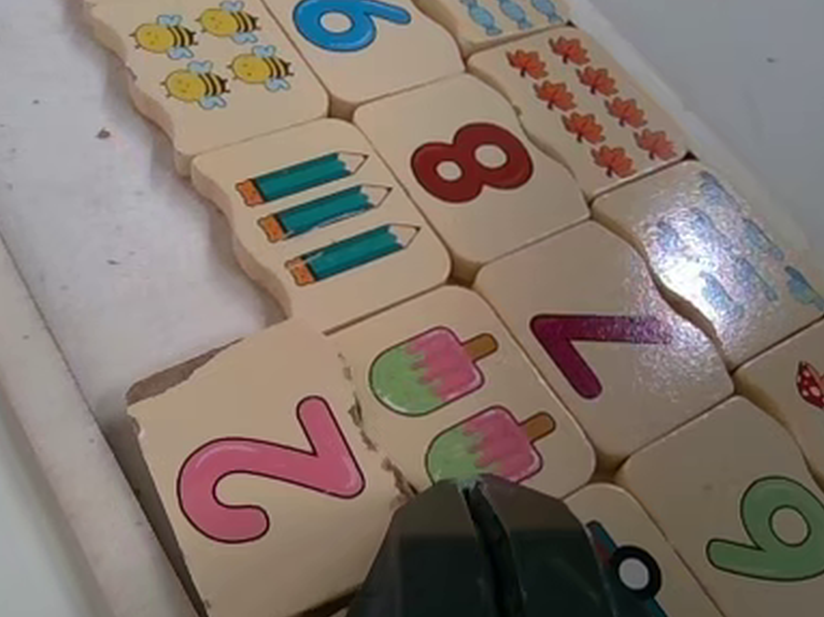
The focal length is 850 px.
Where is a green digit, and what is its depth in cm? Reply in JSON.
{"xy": [764, 560], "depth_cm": 11.4}
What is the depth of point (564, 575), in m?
0.074
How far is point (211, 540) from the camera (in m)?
0.100
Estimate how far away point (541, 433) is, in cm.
11.6
